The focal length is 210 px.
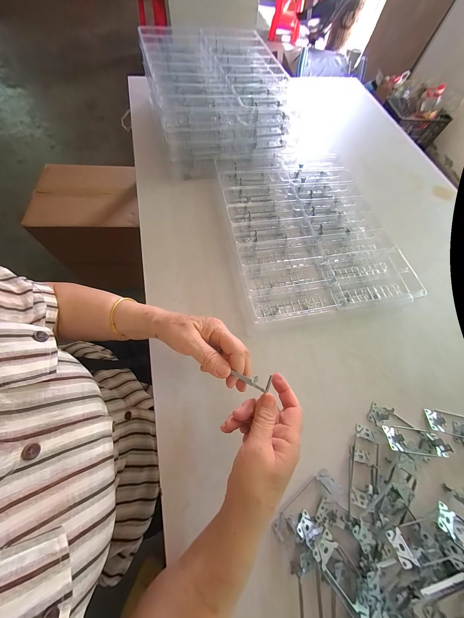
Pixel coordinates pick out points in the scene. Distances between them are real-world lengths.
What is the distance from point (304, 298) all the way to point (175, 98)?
0.496 m

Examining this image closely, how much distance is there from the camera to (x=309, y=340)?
40.7 centimetres

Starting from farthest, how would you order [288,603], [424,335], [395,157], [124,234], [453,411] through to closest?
[124,234]
[395,157]
[424,335]
[453,411]
[288,603]

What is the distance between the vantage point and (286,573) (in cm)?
27.5

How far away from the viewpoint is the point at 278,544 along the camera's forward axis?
0.923ft

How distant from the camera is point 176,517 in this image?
0.947ft

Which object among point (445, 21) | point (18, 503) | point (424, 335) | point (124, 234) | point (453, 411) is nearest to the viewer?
point (18, 503)

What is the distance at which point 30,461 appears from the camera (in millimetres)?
182

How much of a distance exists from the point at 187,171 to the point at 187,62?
0.807 feet

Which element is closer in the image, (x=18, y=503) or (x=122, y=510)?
(x=18, y=503)

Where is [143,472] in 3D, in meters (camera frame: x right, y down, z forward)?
(-0.146, 0.272, 0.354)

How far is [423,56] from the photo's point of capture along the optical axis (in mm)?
1624

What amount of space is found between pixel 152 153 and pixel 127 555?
83.3 cm

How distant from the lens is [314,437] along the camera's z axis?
34.0cm

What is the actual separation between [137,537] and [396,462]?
40.6cm

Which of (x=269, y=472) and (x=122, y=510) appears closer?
(x=269, y=472)

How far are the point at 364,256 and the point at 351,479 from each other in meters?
0.411

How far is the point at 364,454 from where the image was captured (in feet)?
1.088

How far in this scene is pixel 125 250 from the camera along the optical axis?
94.5 centimetres

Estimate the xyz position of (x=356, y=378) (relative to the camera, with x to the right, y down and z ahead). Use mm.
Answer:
(223, 126, 384)

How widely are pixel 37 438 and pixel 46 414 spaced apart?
0.066 ft

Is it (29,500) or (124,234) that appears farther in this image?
(124,234)

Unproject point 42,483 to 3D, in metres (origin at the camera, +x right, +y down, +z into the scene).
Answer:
(-0.162, 0.150, 0.183)
